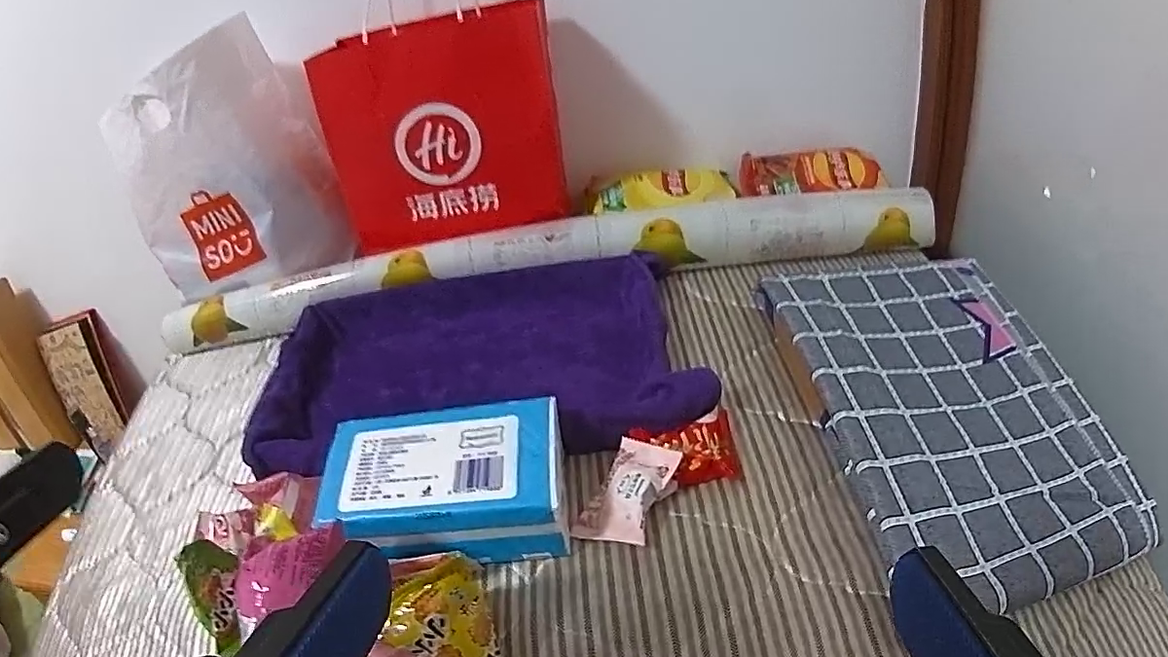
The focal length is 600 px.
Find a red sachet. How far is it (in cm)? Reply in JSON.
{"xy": [696, 451], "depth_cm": 39.1}
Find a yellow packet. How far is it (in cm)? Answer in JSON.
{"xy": [444, 620], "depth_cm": 26.7}
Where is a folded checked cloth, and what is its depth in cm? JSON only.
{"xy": [952, 416], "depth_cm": 39.1}
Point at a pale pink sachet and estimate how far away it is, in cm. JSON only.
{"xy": [630, 490], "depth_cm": 37.0}
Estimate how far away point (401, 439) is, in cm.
36.2
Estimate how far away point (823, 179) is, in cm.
63.9
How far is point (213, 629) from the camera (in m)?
0.290
